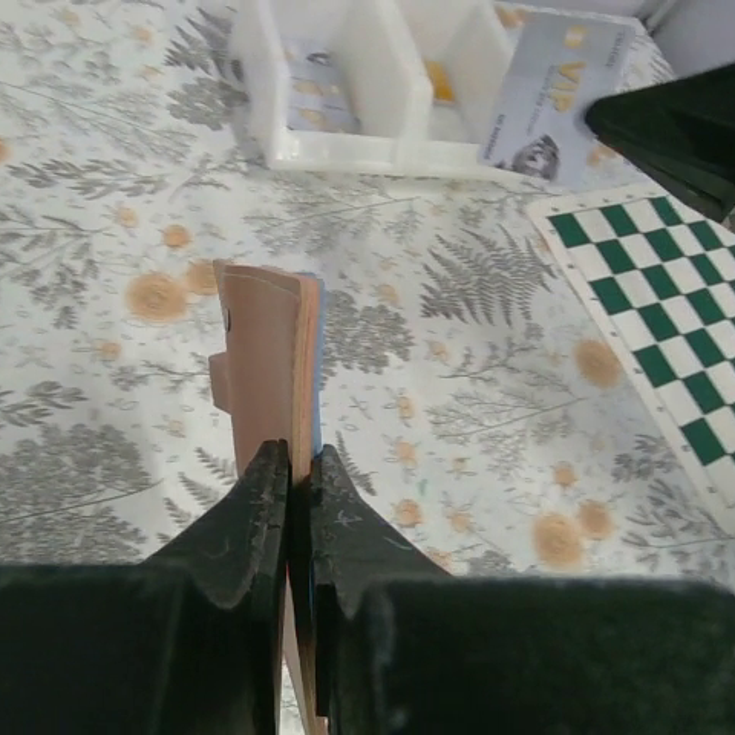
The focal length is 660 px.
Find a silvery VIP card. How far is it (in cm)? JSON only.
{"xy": [573, 49], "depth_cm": 32.8}
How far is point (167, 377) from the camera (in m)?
0.42
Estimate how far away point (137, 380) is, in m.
0.41
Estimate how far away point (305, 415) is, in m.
0.13
